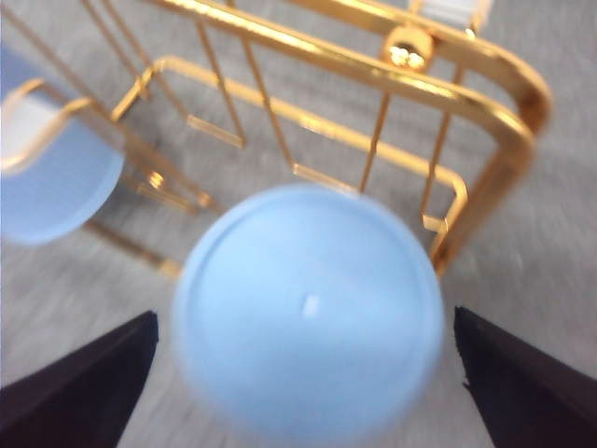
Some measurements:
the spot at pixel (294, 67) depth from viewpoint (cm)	28.6
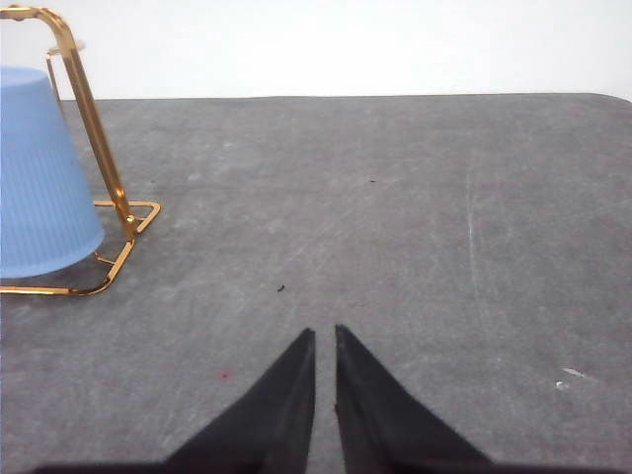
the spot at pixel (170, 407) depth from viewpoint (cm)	23.7
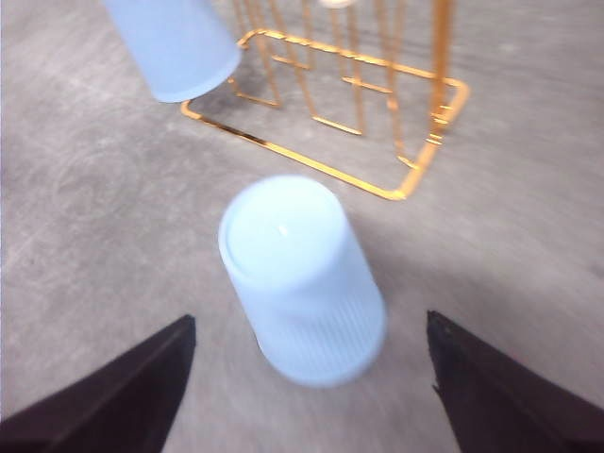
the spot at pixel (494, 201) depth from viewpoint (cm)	29.4
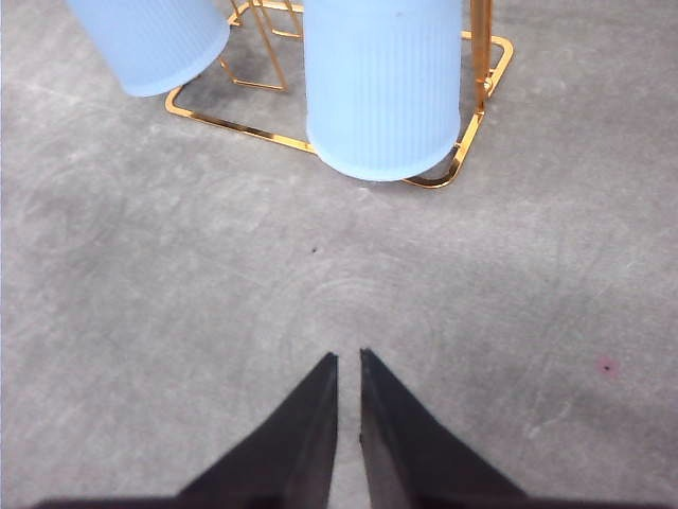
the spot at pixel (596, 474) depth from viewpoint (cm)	19.9
